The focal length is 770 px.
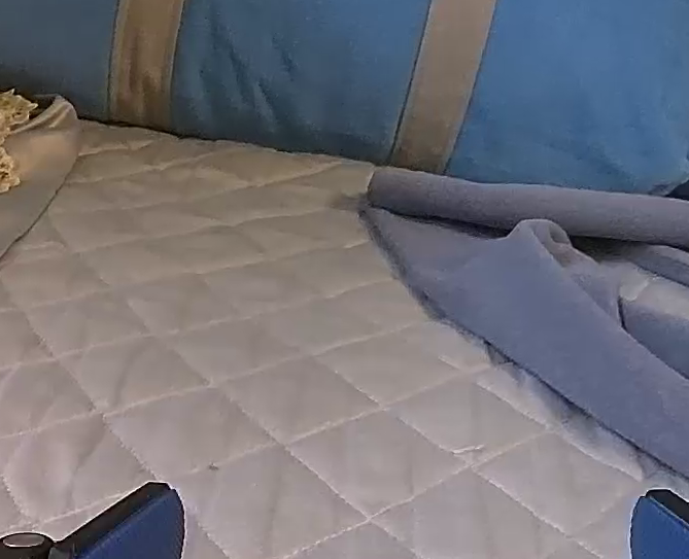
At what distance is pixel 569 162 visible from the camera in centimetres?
51.0

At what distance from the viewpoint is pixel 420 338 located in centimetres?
33.5

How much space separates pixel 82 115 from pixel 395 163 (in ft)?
0.731

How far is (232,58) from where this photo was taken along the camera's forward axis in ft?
1.609

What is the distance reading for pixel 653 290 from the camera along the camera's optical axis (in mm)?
379

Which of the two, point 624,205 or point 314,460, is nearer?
point 314,460

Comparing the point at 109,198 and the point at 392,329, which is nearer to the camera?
the point at 392,329

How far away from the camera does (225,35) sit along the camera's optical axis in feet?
1.590

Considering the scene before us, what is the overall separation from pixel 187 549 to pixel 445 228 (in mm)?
254

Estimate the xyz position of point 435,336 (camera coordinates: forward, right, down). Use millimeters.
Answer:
(339, 40, 25)

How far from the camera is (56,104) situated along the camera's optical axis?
18.64 inches

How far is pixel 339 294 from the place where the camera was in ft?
1.192

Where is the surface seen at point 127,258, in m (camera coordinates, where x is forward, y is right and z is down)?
(0.369, -0.107, -0.011)

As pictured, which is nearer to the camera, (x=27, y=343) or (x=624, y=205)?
(x=27, y=343)

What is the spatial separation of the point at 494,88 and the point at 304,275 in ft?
0.695

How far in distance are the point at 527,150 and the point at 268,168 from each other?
175 mm

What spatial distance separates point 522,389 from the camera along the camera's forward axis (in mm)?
303

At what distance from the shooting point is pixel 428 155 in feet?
1.712

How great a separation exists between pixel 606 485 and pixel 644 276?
18.0cm

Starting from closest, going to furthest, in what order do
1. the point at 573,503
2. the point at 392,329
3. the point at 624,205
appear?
the point at 573,503 < the point at 392,329 < the point at 624,205

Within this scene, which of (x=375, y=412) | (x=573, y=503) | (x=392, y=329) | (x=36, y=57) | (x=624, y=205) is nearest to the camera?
(x=573, y=503)

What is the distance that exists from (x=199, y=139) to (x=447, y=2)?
192 mm

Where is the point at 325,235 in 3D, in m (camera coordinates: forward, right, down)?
(0.426, -0.010, -0.024)
